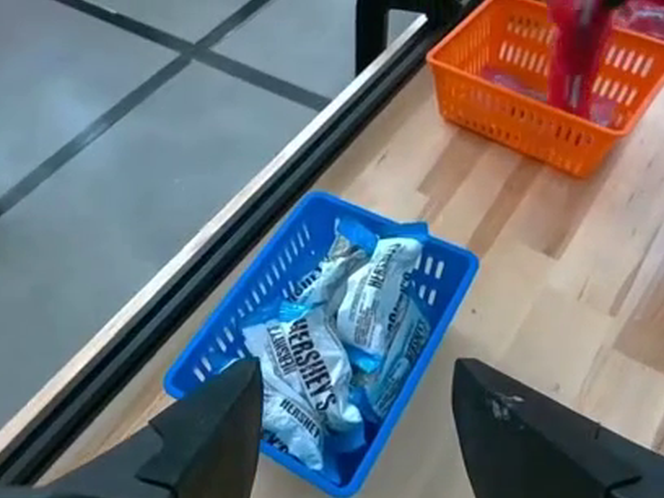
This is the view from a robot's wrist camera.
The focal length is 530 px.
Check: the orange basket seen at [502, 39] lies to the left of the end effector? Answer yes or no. No
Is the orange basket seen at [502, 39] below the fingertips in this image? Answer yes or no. No
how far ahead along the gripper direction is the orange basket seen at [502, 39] Around 0.403 meters
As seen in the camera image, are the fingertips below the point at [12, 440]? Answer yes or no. No
